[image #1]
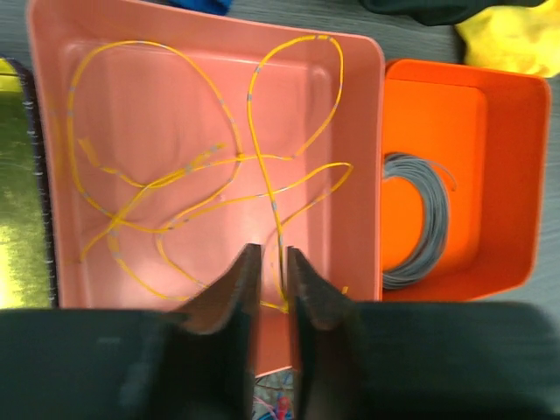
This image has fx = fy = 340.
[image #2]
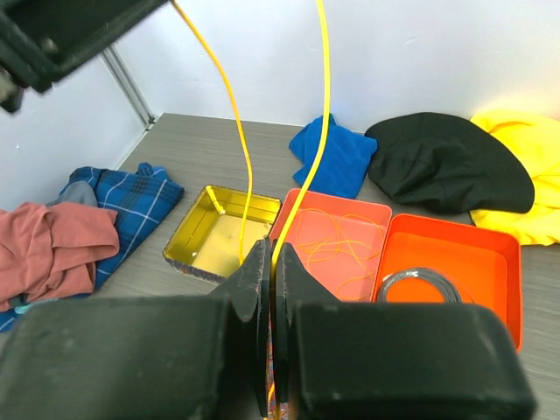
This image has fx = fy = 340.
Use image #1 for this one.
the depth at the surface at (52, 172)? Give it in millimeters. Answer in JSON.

{"estimate_mm": 147}

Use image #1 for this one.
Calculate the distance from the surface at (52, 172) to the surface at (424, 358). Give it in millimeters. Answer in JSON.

{"estimate_mm": 163}

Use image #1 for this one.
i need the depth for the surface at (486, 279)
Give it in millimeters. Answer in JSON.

{"estimate_mm": 324}

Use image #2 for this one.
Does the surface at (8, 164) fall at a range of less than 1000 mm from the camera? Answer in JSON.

{"estimate": true}

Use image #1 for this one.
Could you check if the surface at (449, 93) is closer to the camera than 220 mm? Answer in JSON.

{"estimate": false}

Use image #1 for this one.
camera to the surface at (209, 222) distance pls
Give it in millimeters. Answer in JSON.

{"estimate_mm": 238}

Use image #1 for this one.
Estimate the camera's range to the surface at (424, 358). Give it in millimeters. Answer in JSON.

{"estimate_mm": 31}

